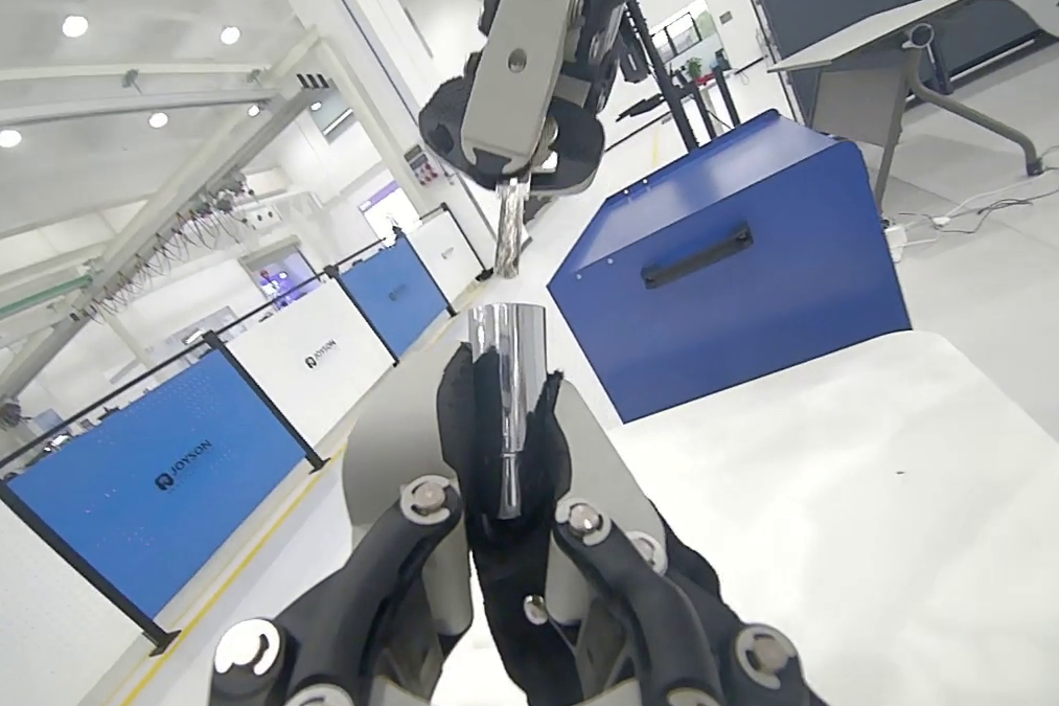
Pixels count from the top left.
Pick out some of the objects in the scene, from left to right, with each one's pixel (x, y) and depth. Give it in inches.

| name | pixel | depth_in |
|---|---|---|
| blue barrier panel | [150, 494] | 102.9 |
| white barrier panel | [316, 357] | 154.8 |
| blue barrier panel | [393, 288] | 196.6 |
| white barrier panel | [439, 243] | 236.4 |
| blue metal box | [761, 250] | 24.2 |

